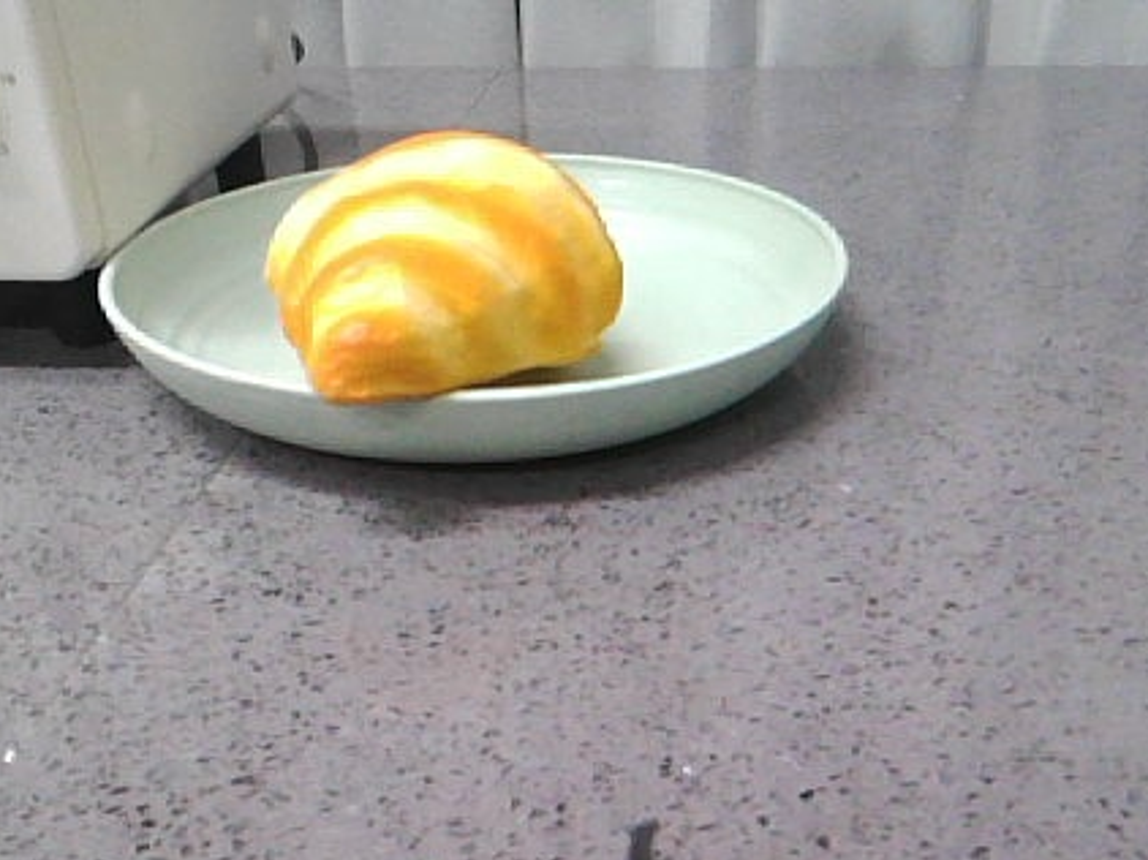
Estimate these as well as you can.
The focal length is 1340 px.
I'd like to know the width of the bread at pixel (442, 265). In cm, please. Around 7.7 cm
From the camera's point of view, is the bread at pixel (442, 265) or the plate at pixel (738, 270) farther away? The plate
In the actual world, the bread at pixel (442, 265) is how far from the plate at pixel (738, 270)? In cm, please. Around 14.5 cm
